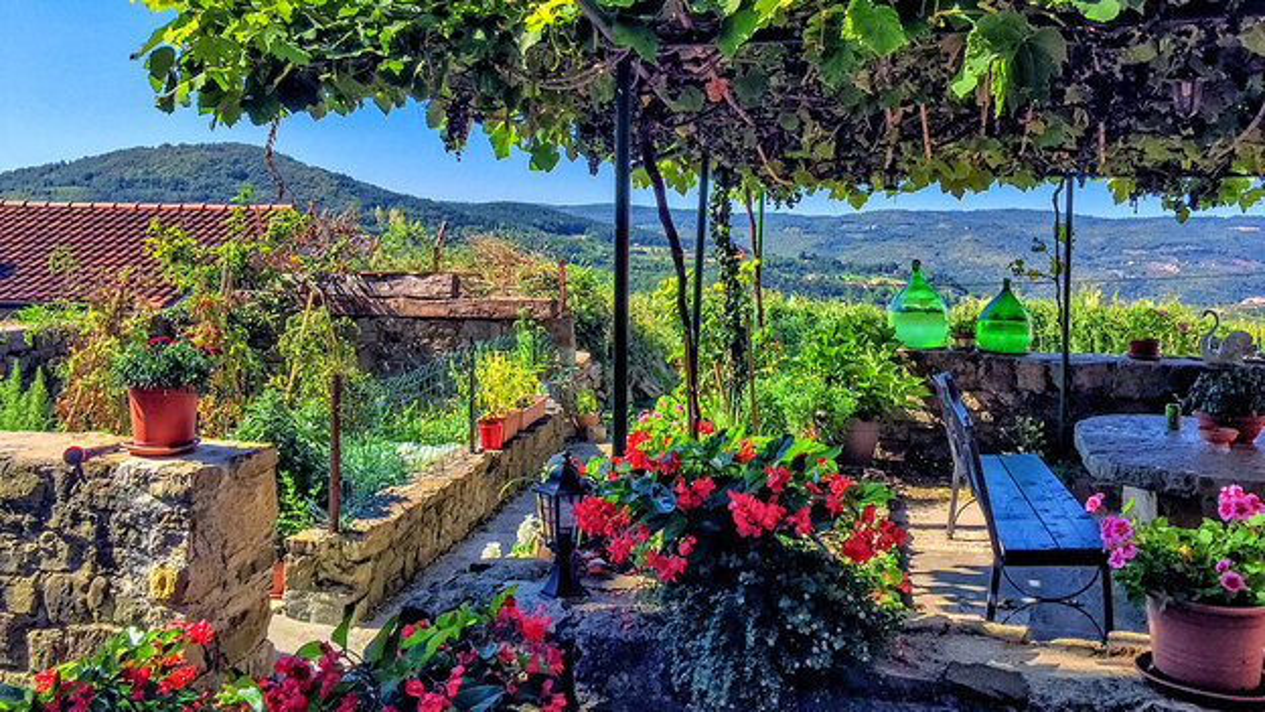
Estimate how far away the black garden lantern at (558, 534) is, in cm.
210.4
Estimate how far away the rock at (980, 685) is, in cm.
175.8
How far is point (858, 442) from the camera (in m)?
5.301
